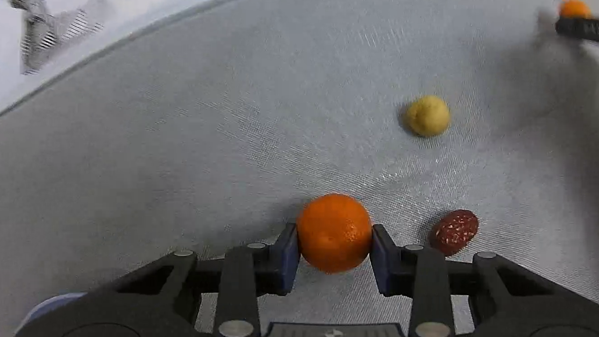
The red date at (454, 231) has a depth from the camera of 17.0 centimetres.
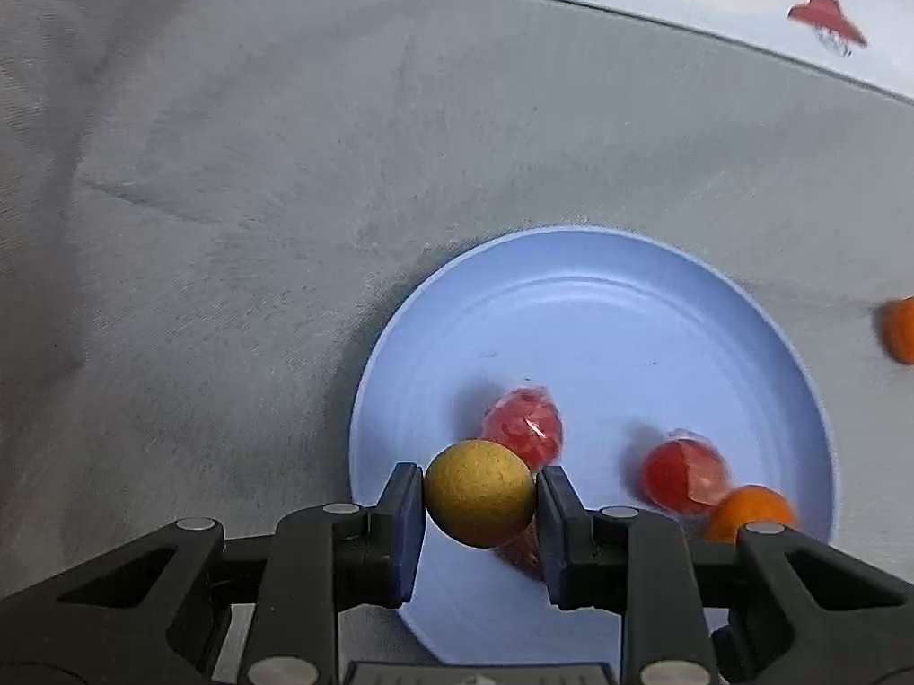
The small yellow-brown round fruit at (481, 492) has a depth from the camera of 12.9 centimetres.
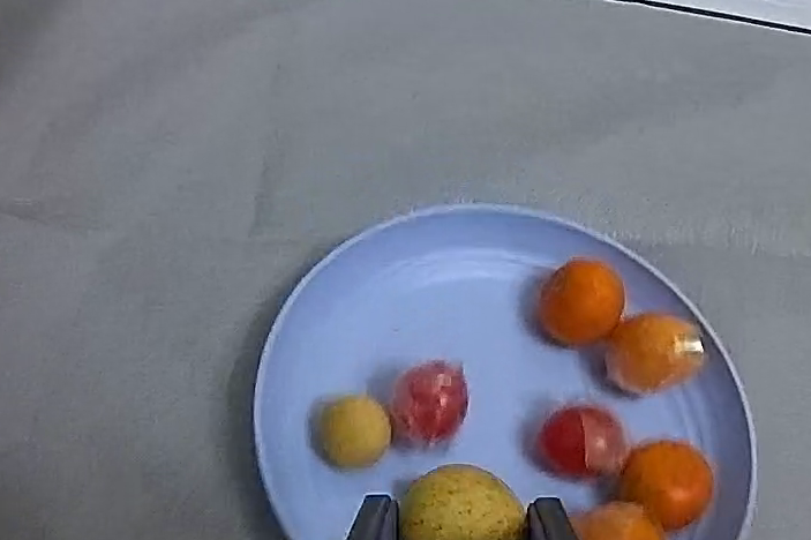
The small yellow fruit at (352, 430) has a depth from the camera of 30.3 centimetres.
